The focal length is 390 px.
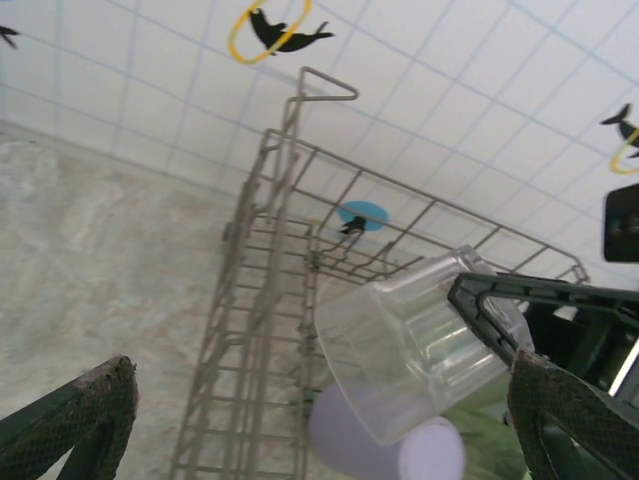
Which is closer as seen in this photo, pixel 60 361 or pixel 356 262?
pixel 60 361

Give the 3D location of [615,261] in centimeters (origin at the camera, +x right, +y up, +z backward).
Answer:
(16.6, -1.1, -21.6)

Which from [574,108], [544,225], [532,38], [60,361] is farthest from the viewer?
[544,225]

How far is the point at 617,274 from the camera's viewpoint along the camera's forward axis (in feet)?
2.505

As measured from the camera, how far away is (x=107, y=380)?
8.2 centimetres

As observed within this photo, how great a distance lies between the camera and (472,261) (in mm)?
202

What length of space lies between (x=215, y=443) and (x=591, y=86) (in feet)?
1.939

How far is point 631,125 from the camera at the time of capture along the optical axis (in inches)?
20.47

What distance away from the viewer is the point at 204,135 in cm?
52.6

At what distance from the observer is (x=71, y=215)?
0.447m

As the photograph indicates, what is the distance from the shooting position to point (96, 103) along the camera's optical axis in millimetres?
488

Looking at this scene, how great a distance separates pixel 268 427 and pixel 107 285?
22.6cm

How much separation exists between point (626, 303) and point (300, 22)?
1.321ft

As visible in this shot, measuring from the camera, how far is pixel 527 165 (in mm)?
568

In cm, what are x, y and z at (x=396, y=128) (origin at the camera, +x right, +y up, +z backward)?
(10.5, 15.1, -52.2)

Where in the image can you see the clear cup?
[419, 340]

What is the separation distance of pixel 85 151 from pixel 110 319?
254mm
